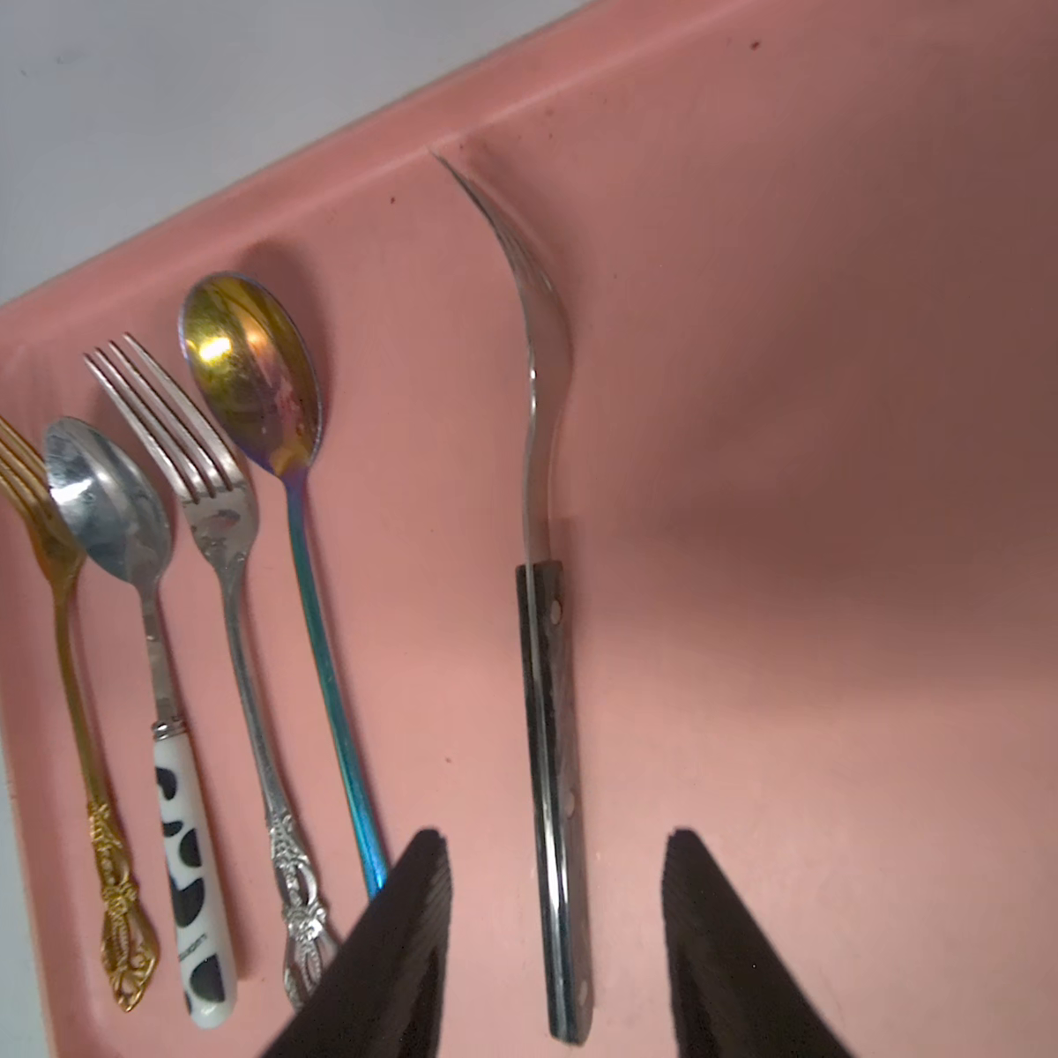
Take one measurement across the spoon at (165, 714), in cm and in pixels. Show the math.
Real span ≈ 17.2 cm
Edge pixels: (87, 424), (236, 977)
Apparent span = √((236 - 87)² + (977 - 424)²) = 573 px
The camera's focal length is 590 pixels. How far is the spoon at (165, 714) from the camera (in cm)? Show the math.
Depth = focal length · real span / apparent span = 590 · 17.2 / 573 = 17.7 cm
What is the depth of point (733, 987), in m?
0.064
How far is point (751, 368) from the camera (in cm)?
14.7
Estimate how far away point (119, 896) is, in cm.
20.8
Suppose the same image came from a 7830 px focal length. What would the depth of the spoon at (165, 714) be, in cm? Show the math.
Depth = focal length · real span / apparent span = 7830 · 17.2 / 573 = 235.0 cm
